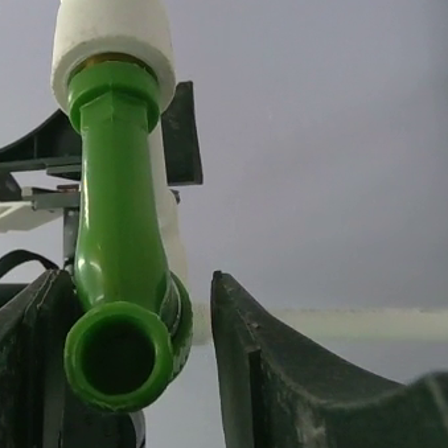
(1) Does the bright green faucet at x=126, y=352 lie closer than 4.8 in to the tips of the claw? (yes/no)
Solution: Yes.
